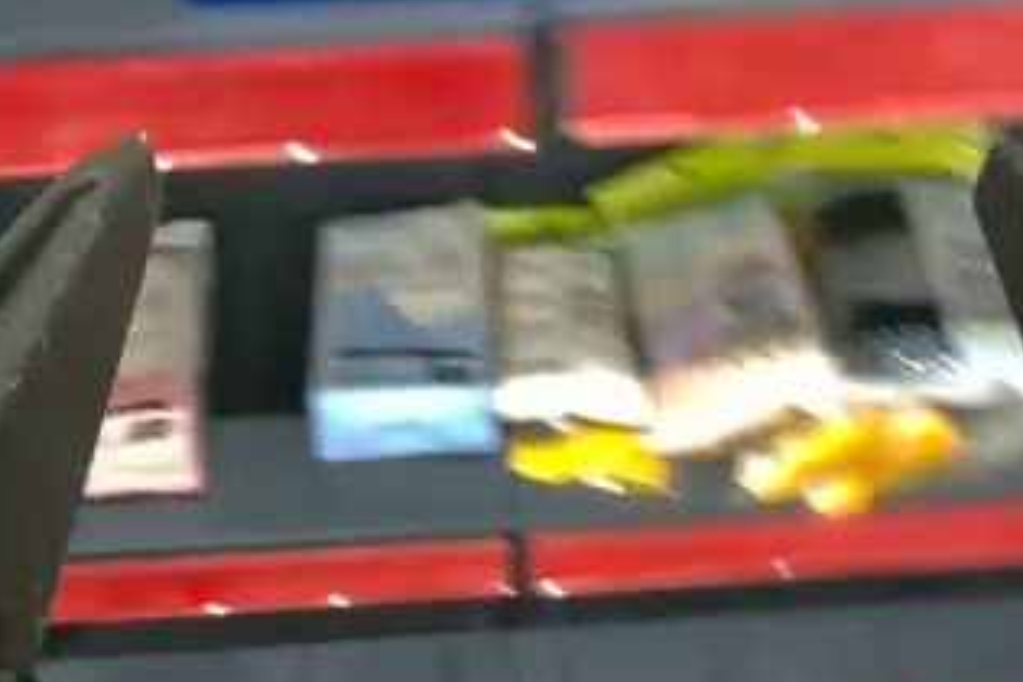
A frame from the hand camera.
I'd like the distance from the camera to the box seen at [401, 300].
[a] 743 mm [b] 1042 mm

a

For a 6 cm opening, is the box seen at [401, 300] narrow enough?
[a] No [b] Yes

a

